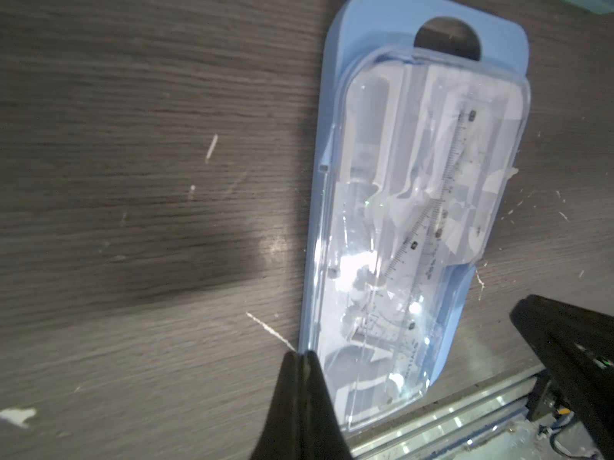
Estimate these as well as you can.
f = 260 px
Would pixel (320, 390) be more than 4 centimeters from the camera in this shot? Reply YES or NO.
YES.

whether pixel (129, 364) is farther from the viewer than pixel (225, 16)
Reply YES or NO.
YES.

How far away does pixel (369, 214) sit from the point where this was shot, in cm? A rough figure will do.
11 centimeters.

